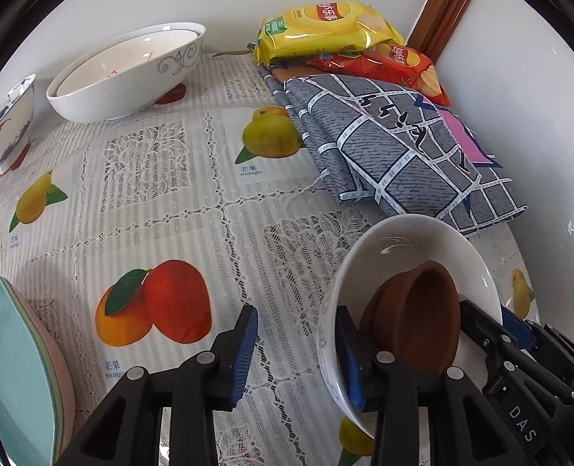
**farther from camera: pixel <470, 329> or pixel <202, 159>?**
pixel <202, 159>

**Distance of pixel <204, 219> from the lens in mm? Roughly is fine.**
158

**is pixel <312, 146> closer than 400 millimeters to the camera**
yes

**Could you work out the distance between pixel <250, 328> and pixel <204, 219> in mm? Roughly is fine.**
86

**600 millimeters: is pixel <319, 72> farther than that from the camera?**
no

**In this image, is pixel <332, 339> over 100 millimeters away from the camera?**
no

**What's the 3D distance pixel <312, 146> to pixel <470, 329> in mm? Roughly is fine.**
181

